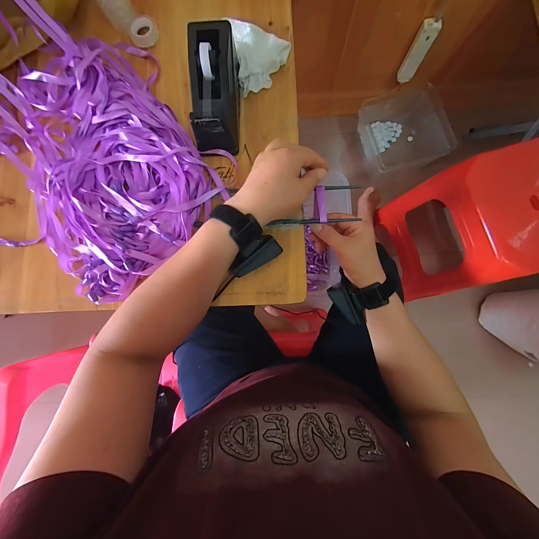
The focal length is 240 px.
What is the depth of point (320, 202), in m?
0.329
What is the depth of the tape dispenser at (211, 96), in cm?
32.6
